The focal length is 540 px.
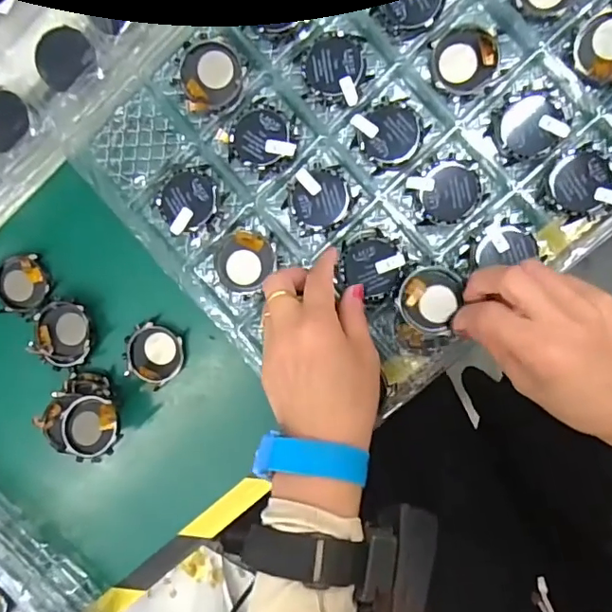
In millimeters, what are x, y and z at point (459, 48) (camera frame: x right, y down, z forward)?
(104, -175, 367)

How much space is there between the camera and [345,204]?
15.05 inches

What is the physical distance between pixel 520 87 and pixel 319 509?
300 millimetres

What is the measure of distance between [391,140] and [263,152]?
3.51 inches

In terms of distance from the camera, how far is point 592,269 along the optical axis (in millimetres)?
1088

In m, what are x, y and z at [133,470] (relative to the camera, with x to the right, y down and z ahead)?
(-0.160, 0.152, 0.499)

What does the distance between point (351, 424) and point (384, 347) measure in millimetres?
101

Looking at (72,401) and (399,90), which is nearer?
(399,90)

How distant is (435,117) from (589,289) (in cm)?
15.5

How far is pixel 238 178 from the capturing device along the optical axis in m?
0.39

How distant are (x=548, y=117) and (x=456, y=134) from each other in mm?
60

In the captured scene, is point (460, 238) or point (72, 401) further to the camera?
point (72, 401)

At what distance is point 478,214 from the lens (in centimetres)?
37.5

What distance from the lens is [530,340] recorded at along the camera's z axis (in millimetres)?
302

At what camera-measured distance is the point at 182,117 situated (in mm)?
387

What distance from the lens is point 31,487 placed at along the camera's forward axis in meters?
0.46

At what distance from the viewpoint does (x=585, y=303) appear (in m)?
0.31

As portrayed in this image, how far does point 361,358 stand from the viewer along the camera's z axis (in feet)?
1.04

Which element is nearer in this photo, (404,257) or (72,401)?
(404,257)

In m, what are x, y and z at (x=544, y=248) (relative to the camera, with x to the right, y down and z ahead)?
(0.164, -0.039, 0.372)

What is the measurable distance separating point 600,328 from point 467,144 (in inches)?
5.95
